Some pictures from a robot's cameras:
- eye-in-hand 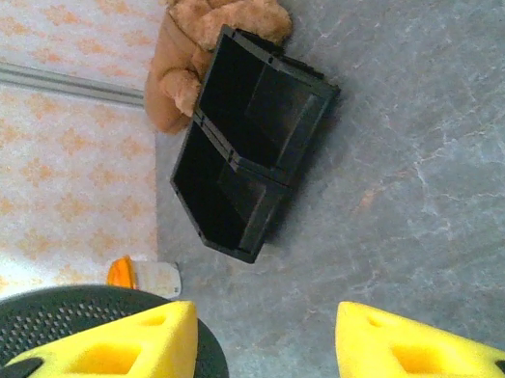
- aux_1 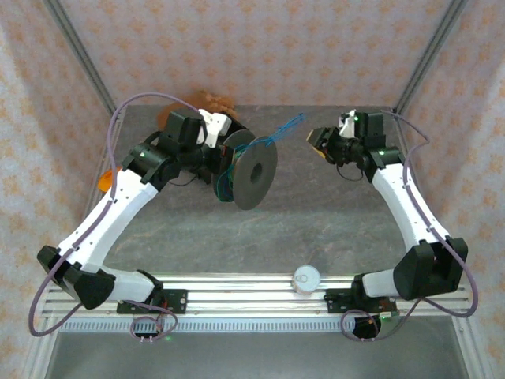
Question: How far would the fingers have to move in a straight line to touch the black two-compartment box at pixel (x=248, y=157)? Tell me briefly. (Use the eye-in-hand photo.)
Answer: That's about 34.1 cm.

